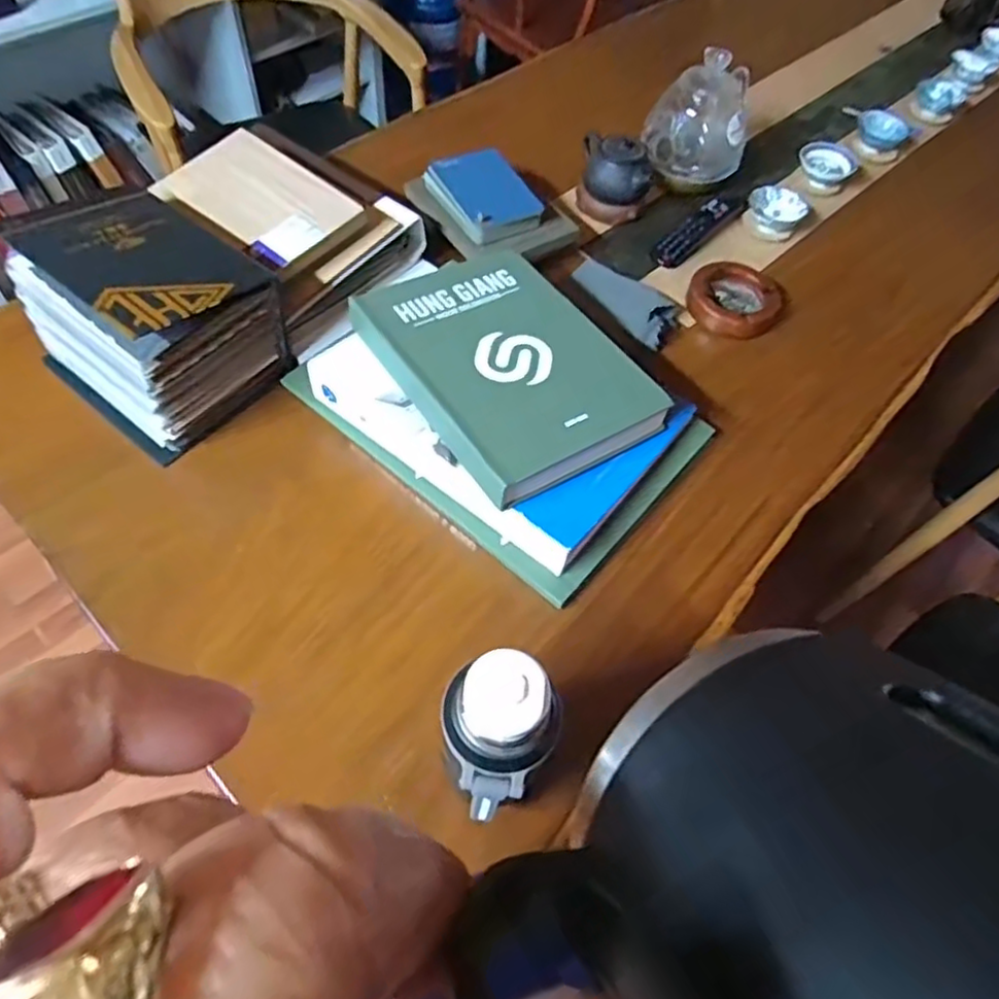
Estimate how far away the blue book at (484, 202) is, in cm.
91.5
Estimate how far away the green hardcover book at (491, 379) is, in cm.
73.5
